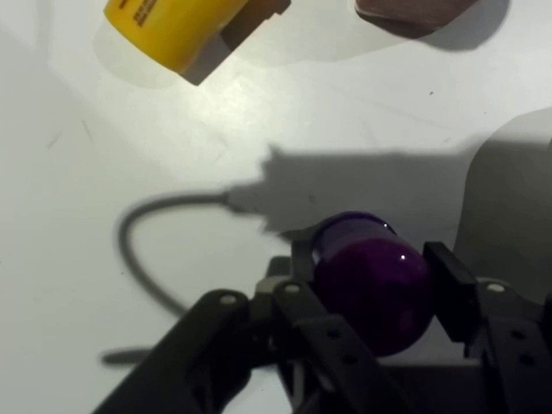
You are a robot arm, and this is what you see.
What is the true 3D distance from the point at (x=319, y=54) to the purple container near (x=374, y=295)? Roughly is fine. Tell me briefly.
Around 11 cm, point to point.
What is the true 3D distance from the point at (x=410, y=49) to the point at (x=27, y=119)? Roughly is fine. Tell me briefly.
Around 18 cm, point to point.
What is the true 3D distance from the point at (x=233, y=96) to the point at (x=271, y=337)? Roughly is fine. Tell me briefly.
Around 12 cm, point to point.
